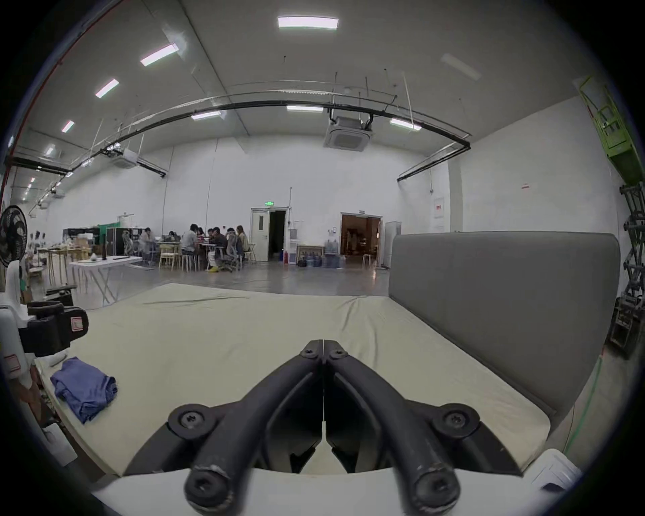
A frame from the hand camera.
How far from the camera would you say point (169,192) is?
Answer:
Around 6.241 m.
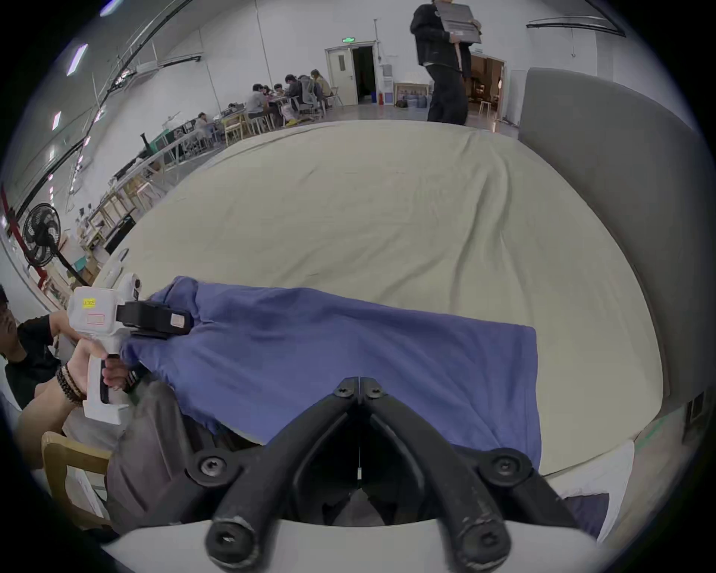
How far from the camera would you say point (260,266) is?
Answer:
Around 0.333 m.
